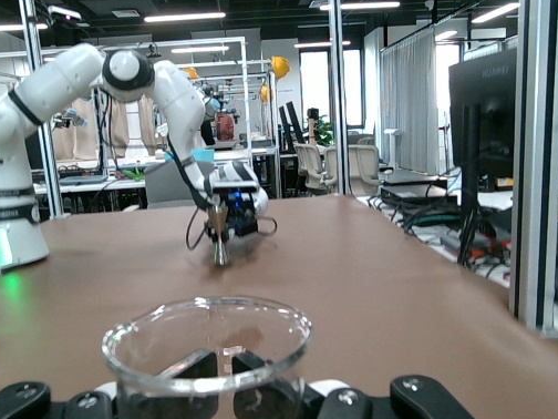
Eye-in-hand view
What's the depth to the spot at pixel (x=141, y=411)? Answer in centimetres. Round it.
Depth: 9 cm.
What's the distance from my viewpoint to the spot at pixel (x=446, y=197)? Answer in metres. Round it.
Maybe 1.37 m.
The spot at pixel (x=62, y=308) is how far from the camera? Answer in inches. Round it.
Looks like 30 in.
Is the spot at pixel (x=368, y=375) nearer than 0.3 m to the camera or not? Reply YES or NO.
NO
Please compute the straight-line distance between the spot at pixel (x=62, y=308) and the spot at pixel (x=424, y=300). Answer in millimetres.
Somewhere around 632 mm.
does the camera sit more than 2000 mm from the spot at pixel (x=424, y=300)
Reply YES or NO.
NO
